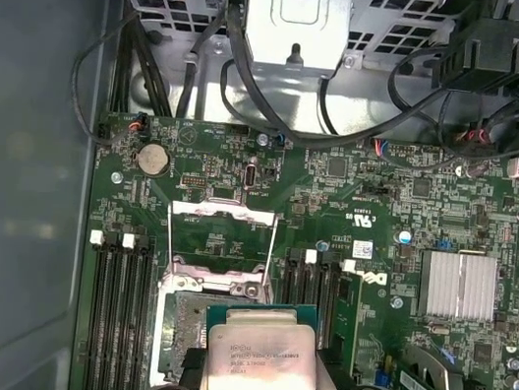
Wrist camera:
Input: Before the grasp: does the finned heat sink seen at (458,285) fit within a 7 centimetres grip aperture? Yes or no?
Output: yes
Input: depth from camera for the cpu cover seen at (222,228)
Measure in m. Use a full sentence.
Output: The z-distance from the camera to the cpu cover seen at (222,228) is 0.26 metres.
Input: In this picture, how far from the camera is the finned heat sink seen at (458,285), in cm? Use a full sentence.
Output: The camera is separated from the finned heat sink seen at (458,285) by 25 centimetres.
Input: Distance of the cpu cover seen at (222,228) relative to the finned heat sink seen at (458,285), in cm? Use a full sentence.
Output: The vector from the finned heat sink seen at (458,285) to the cpu cover seen at (222,228) has a length of 16 centimetres.
